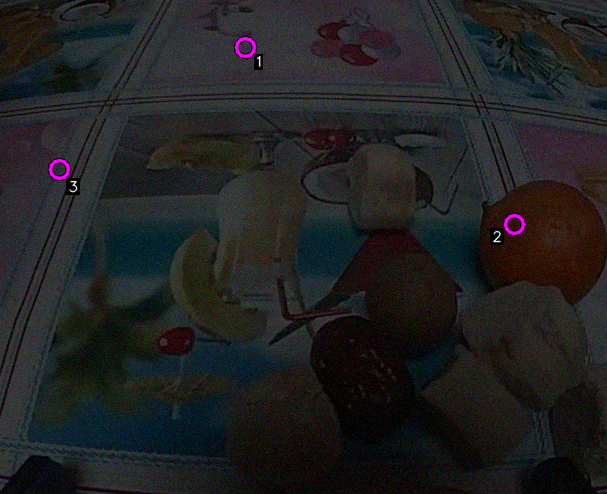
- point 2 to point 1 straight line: 6 in
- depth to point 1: 9 in
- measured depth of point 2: 5 in
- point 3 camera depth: 7 in
